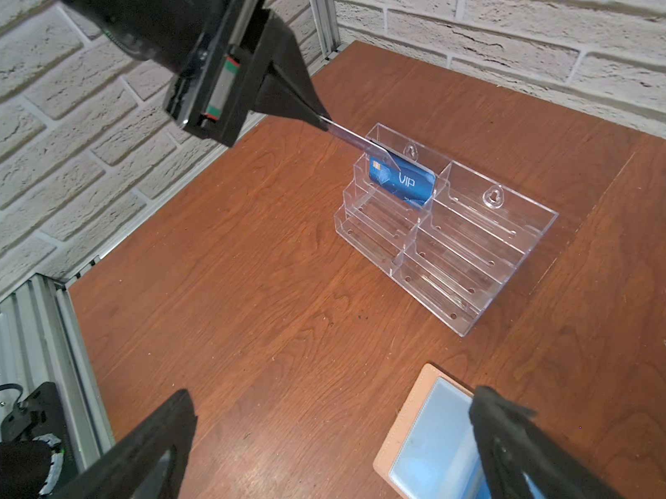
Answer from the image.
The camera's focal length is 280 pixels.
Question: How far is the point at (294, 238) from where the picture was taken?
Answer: The depth is 404 millimeters.

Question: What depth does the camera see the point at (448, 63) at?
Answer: Roughly 483 millimeters from the viewpoint.

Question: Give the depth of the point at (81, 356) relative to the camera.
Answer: About 402 millimeters from the camera.

